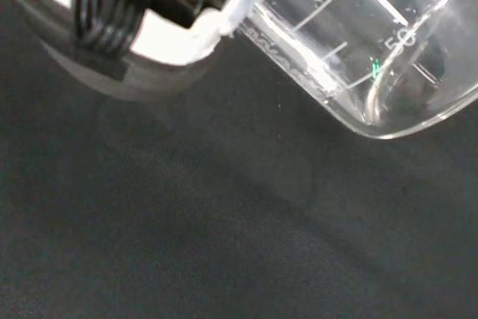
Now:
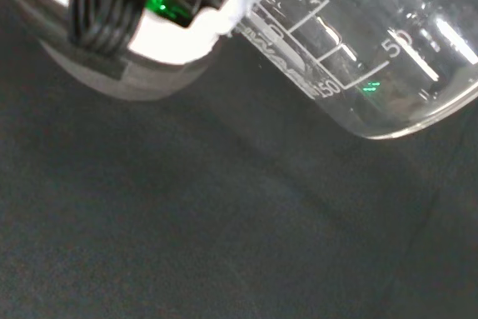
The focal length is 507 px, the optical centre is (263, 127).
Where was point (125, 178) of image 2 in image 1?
[127, 235]
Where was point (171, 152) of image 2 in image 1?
[181, 204]
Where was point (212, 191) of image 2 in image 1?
[231, 247]
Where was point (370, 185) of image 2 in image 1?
[429, 238]
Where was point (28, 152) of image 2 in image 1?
[20, 208]
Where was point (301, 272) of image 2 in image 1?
out of view
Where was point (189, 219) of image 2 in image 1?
[204, 282]
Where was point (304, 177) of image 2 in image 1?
[342, 230]
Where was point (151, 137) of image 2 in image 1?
[157, 186]
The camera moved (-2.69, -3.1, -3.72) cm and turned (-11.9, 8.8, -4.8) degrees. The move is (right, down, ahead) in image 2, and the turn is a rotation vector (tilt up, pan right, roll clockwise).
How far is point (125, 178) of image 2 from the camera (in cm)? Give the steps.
Match in image 1: (127, 235)
Lens distortion: small
Without the rotation = (127, 235) rotated by (11.9, -8.8, 4.8) degrees = (38, 116)
Disparity in x = 38 − 125 = -87 px
Pixels from centre = 38 − 263 = -225 px
Depth = (focal length × move right − pixels from centre × move ahead) / disparity = (507 × (-2.69) − (-225) × (-3.72)) / (-87) = (-1363.83 − 837) / (-87) = -2200.83 / (-87) = 25.3 cm
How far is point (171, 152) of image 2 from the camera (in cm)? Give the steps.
Match in image 1: (181, 204)
Lens distortion: small
Without the rotation = (181, 204) rotated by (11.9, -8.8, 4.8) degrees = (97, 88)
Disparity in x = 97 − 171 = -74 px
Pixels from centre = 97 − 263 = -166 px
Depth = (focal length × move right − pixels from centre × move ahead) / disparity = (507 × (-2.69) − (-166) × (-3.72)) / (-74) = (-1363.83 − 617.52) / (-74) = -1981.35 / (-74) = 26.8 cm
